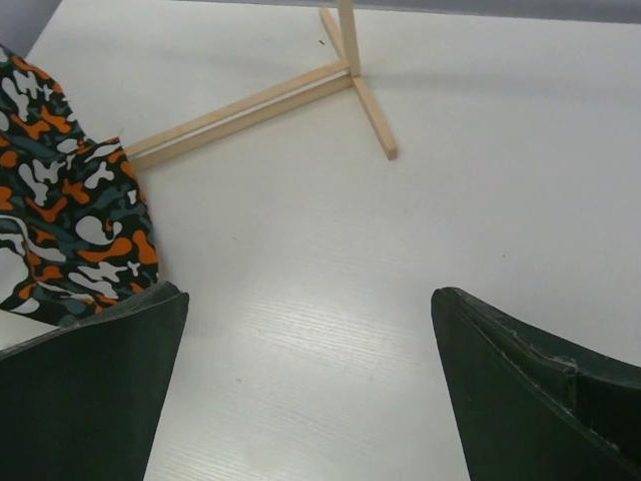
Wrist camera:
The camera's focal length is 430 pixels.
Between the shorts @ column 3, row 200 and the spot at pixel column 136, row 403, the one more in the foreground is the spot at pixel column 136, row 403.
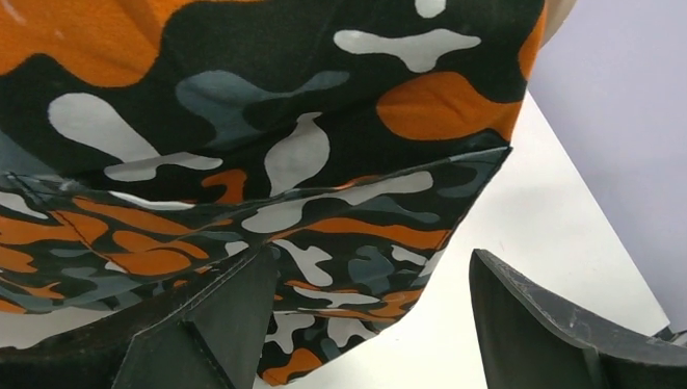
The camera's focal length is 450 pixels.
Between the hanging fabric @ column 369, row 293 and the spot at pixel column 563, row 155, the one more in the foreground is the hanging fabric @ column 369, row 293.
